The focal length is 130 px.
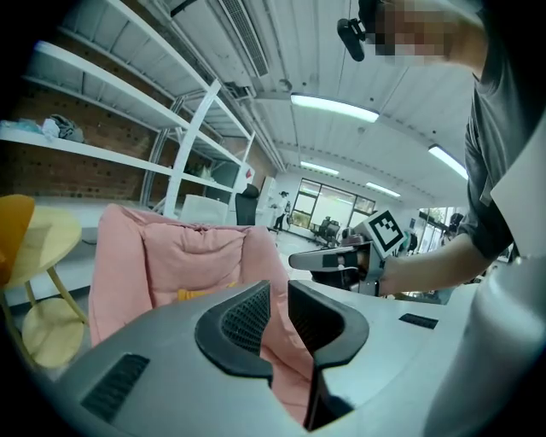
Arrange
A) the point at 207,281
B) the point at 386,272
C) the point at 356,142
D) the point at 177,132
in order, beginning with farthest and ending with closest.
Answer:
1. the point at 356,142
2. the point at 177,132
3. the point at 207,281
4. the point at 386,272

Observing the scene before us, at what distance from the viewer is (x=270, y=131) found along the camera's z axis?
10.567 ft

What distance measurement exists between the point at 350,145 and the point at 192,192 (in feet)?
11.641

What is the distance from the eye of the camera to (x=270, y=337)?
392 mm

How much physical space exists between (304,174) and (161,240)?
522.2 cm

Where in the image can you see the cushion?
(201, 293)

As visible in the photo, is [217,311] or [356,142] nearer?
[217,311]

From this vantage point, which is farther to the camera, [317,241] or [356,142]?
[317,241]

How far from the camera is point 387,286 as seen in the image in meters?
0.162

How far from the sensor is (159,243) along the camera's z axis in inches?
11.61

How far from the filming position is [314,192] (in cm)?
486.6

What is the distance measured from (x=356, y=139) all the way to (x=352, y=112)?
1313 mm

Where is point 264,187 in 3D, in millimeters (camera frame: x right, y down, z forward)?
(-414, -1143, 4628)

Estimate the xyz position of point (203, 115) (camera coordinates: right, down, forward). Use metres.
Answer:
(-0.689, -0.977, 0.935)

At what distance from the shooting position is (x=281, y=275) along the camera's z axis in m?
0.520

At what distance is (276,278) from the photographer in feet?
1.656

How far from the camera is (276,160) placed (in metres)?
4.277

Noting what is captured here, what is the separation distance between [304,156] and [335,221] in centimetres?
267.0
